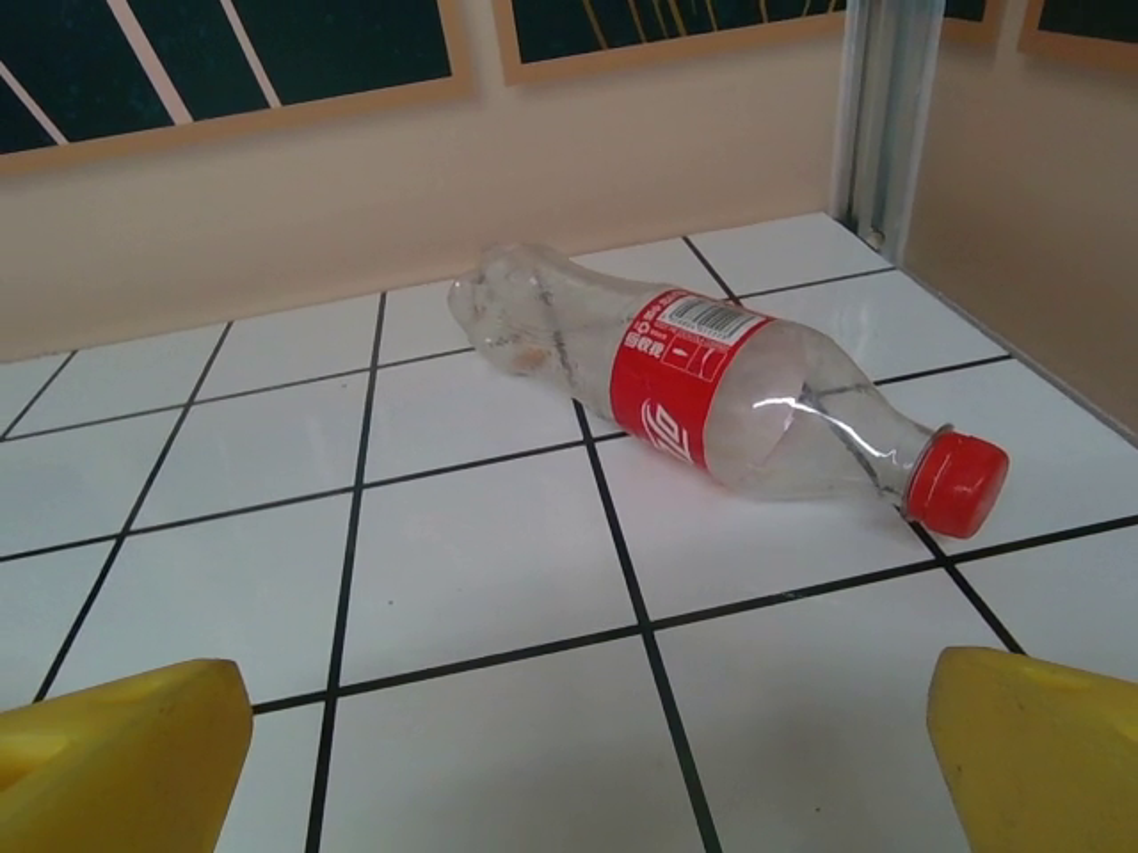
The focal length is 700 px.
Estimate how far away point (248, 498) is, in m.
0.300
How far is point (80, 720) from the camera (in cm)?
7.3
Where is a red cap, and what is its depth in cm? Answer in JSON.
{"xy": [962, 470], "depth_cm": 20.2}
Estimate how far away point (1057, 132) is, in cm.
34.5
